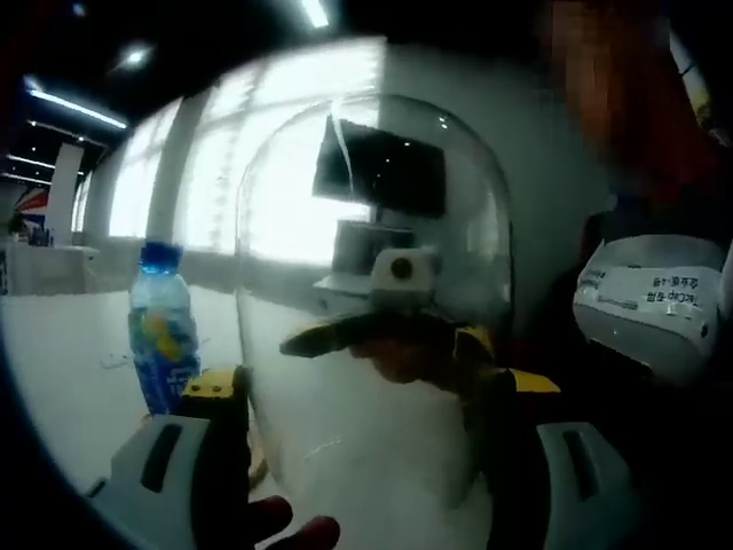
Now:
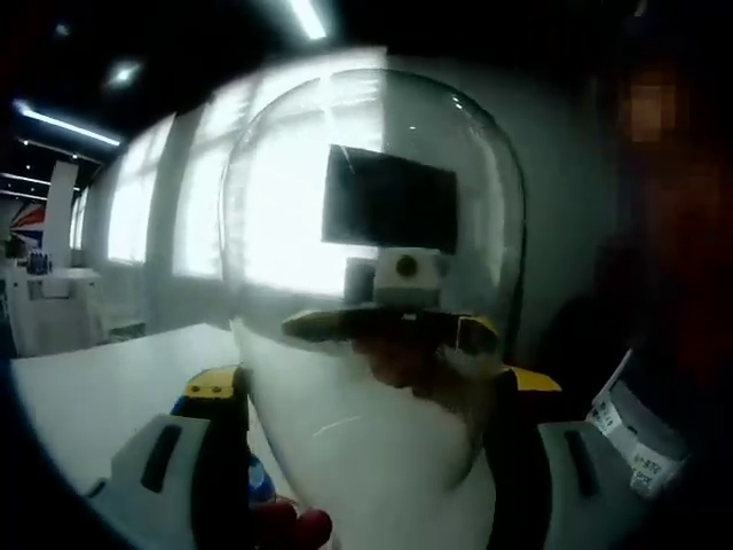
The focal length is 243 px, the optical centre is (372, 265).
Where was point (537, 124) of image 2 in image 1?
[530, 105]
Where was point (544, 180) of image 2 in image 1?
[536, 156]
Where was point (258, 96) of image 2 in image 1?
[262, 81]
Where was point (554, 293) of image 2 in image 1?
[547, 266]
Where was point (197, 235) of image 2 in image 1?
[199, 210]
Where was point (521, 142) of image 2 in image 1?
[513, 121]
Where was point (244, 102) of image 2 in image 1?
[249, 85]
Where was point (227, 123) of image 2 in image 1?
[233, 105]
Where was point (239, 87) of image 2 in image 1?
[246, 72]
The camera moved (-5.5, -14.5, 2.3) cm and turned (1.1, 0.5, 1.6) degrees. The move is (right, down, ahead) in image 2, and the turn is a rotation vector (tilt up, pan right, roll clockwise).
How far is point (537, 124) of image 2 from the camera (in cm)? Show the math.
Match in image 1: (530, 105)
Lens distortion: too large to triangulate
Depth ~ 102.3 cm
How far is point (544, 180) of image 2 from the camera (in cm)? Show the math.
Match in image 1: (536, 156)
Lens distortion: too large to triangulate
Depth ~ 100.9 cm
